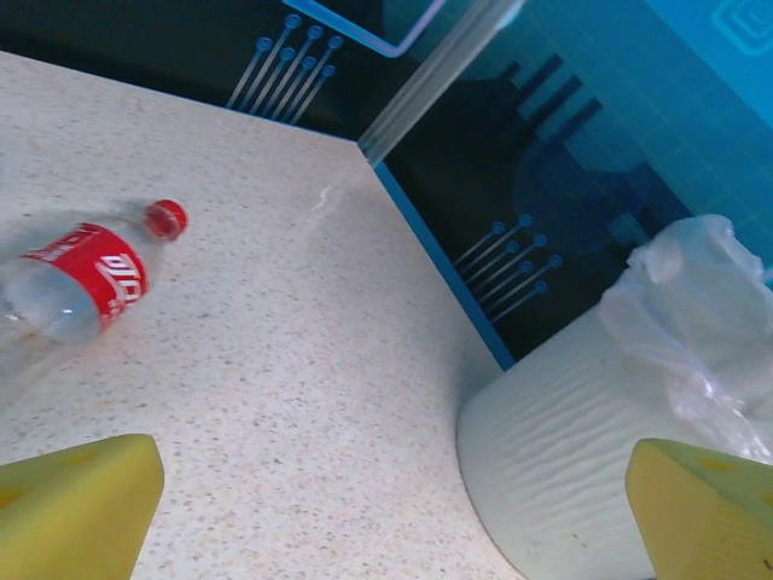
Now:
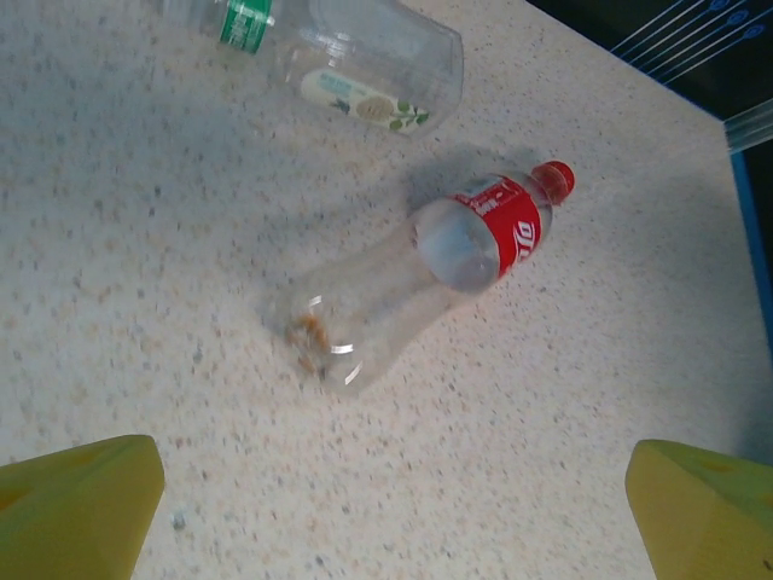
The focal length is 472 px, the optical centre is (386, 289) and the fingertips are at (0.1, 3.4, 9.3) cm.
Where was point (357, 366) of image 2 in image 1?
out of view
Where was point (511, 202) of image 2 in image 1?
[90, 242]
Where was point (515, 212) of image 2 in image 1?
[96, 249]
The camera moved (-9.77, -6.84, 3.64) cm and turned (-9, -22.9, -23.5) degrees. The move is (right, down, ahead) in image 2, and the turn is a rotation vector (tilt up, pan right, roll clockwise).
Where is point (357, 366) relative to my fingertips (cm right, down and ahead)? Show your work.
Match in image 1: out of view, so can't triangulate
Estimated depth ≈ 26.3 cm
Right of the camera = (x − centre x) × depth / focal length = (357 − 386) × 26.3 / 472 = -1.6 cm
Down from the camera = (y − centre y) × depth / focal length = (366 − 289) × 26.3 / 472 = 4.3 cm
From the fingertips = (right, down, depth) − fingertips = (-1.6, 4.3, 26.3) − (0.1, 3.4, 9.3) = (-1.7, 0.9, 17.0) cm
Would the fingertips close on that exact spot? no
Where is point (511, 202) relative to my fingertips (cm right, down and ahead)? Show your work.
Match in image 1: (90, 242)
Lens distortion: small
With the camera's turn undone = (90, 242) rotated by (9, 22.9, 23.5) degrees = (350, 109)
Parallax in x = 350 − 511 = -161 px
Pixels from centre = 350 − 386 = -36 px
Depth = (focal length × move right − pixels from centre × move ahead) / parallax = (472 × (-9.77) − (-36) × 3.64) / (-161) = (-4611.44 − (-131.04)) / (-161) = -4480.4 / (-161) = 27.8 cm
Right of the camera = (x − centre x) × depth / focal length = (511 − 386) × 27.8 / 472 = 7.4 cm
Down from the camera = (y − centre y) × depth / focal length = (202 − 289) × 27.8 / 472 = -5.1 cm
From the fingertips = (right, down, depth) − fingertips = (7.4, -5.1, 27.8) − (0.1, 3.4, 9.3) = (7.3, -8.5, 18.5) cm
Would the fingertips close on that exact spot? no
